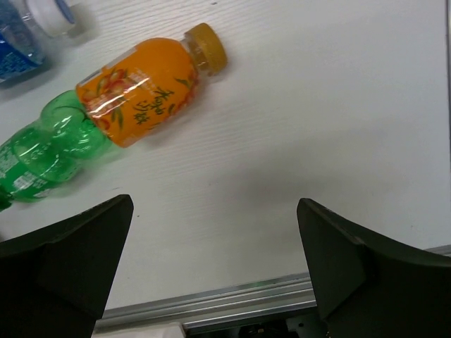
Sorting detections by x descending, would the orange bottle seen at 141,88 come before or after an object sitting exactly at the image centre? after
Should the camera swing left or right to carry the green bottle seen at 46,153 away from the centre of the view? right
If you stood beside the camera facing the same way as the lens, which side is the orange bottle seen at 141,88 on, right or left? left
